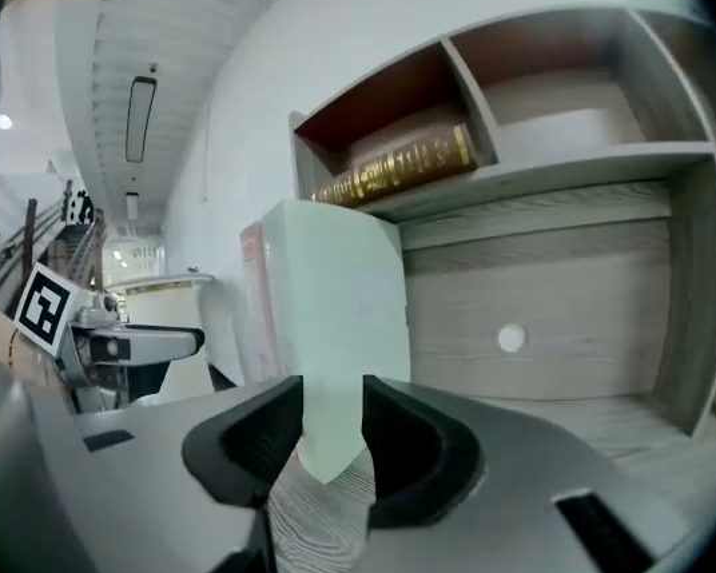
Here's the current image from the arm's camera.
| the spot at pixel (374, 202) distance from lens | 10 inches. |
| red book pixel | (398, 167) |
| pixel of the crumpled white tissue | Not in view. |
